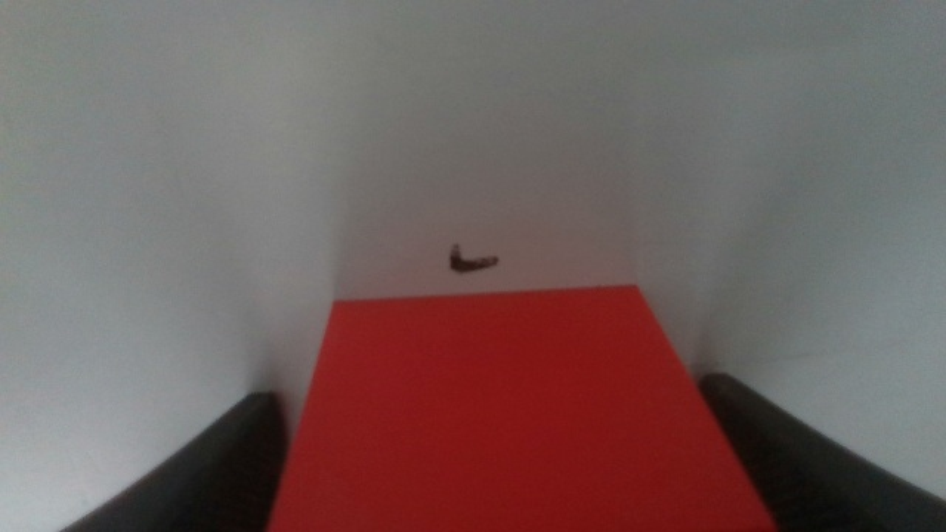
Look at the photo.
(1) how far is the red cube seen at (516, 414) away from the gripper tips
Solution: The red cube seen at (516, 414) lies roughly 3.9 cm from the fingertips.
